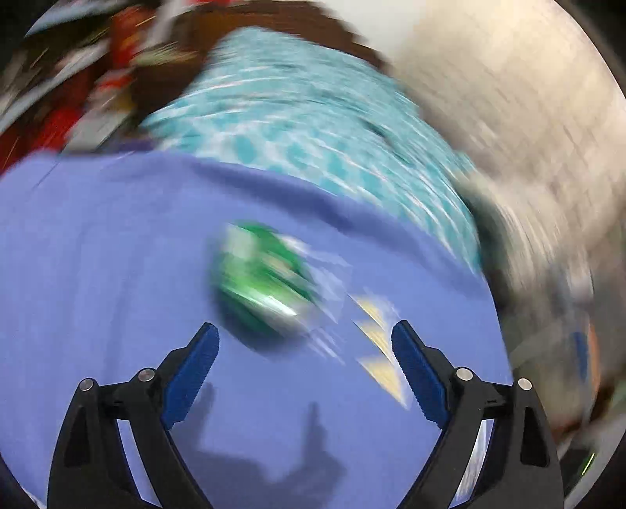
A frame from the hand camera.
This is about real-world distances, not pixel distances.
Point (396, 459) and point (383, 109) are one hundred forty-five centimetres apart.
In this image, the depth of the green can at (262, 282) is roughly nineteen centimetres.
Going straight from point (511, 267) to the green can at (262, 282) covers sixty-five centimetres.
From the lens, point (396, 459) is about eighteen centimetres away.
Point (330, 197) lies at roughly thirty-three centimetres from the camera.
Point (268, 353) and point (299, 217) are nineteen centimetres apart.
